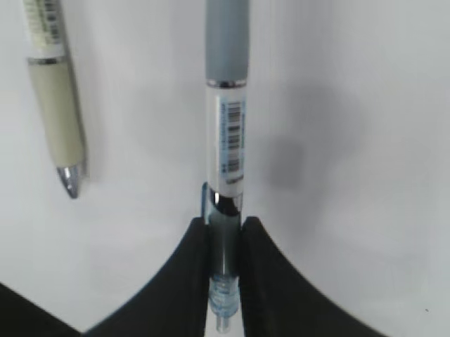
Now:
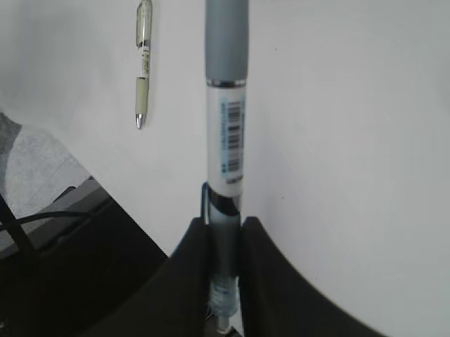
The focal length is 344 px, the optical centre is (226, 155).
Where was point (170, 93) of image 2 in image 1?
[147, 98]
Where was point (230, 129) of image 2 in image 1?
moved
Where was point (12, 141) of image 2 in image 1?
out of view
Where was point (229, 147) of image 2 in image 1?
moved
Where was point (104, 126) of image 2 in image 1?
out of view
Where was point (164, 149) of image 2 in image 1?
[151, 233]
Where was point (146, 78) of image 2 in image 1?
[63, 62]
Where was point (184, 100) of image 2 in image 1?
[191, 118]
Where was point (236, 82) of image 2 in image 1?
moved
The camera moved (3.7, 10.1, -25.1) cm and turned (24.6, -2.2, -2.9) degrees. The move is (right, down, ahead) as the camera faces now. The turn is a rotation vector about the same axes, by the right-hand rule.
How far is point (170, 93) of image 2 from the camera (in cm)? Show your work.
Same point in image 1: (147, 98)
Lens distortion: small
With the camera's turn undone = (147, 98) rotated by (-24.6, 2.2, 2.9) degrees = (159, 244)
Shift in y = 244 − 93 = 151 px
Pixels from centre = 244 − 155 = 89 px
Depth = (focal length × move down − pixels from centre × move ahead) / shift = (344 × 10.1 − 89 × (-25.1)) / 151 = (3474.4 − (-2233.9)) / 151 = 5708.3 / 151 = 37.8 cm
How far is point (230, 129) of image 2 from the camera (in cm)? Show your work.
Same point in image 1: it moved, so can't triangulate
Estimated depth ≈ 9.4 cm
